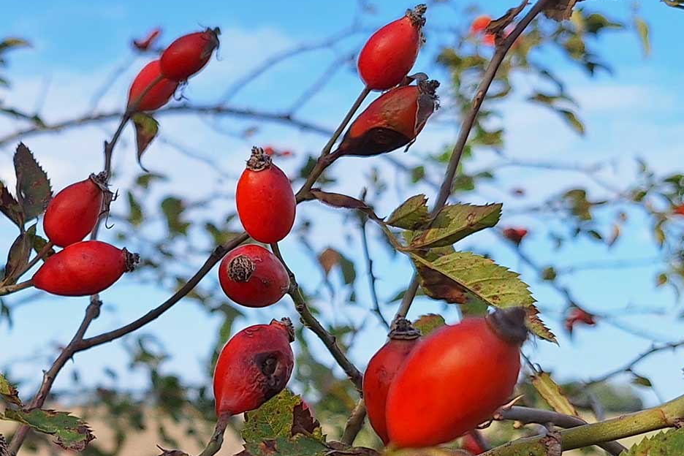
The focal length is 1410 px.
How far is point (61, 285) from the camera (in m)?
0.22
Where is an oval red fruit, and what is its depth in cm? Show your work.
Pixel: (455, 379)
Edge pixels: (390, 439), (523, 316)
Apparent size = √((523 − 390)² + (439 − 316)²) = 181 px
Physical size ≈ 2.2 cm
Depth = focal length × physical size / apparent size = 1410 × 2.2 / 181 = 17.1 cm
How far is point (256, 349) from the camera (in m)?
0.20
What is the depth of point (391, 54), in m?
0.23
